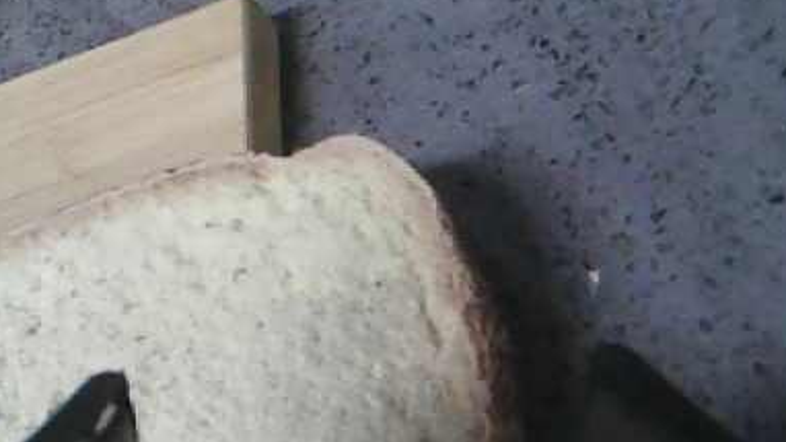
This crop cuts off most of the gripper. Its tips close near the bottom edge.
Operator: Sideways and up-down adjustment to point the claw at the wooden cutting board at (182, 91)? Tell me briefly.
Robot: That's 43 mm left and 2 mm up.
Operator: Where is the bread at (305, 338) left-right relative to the gripper fingers, and how far? Tell me briefly.
Robot: It comes to 11 mm left.
Operator: In this picture, how far from the camera is the bread? Tell me briefly.
Robot: 173 mm.
